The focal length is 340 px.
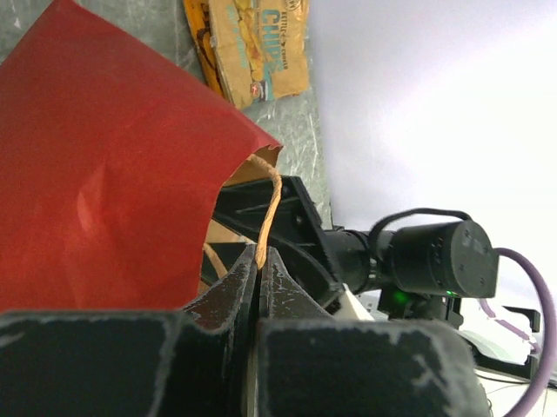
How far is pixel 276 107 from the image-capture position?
2.346 feet

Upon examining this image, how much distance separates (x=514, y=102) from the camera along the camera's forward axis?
2.129ft

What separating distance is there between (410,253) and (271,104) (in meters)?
0.52

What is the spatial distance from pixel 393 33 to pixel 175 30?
1.560ft

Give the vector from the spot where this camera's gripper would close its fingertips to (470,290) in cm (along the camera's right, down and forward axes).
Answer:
(13.7, 3.9, 9.4)

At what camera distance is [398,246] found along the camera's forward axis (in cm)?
27.3

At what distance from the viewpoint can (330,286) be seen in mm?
208

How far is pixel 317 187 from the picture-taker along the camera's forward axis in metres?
0.86

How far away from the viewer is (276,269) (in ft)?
0.36

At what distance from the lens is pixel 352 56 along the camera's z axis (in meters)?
0.80

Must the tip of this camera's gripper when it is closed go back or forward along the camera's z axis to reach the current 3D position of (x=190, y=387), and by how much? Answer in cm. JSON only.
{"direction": "back", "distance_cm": 10.5}

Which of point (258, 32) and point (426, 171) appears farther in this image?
point (426, 171)

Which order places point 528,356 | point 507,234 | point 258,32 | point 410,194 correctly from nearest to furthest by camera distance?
point 528,356 → point 258,32 → point 507,234 → point 410,194

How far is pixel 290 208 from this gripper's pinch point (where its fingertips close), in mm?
103

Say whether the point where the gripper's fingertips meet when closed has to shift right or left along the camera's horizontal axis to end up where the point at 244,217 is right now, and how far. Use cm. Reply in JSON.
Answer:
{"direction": "left", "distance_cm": 2.4}

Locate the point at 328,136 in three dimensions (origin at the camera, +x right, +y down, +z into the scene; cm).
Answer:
(13.5, -19.7, 90.4)

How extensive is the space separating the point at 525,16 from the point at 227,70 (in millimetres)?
540

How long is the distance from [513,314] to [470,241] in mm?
263

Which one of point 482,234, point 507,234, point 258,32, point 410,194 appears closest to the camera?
point 482,234

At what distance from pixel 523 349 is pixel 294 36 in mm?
647

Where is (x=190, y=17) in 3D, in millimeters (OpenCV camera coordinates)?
(-132, -293, 511)

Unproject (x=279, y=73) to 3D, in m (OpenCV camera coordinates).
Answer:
(0.004, -0.275, 0.680)

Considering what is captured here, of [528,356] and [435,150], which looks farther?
[435,150]

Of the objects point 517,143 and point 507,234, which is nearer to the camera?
point 517,143

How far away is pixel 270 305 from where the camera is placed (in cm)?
8.3

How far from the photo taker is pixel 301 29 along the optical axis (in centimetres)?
68.3

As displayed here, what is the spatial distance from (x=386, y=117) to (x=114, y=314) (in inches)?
33.31
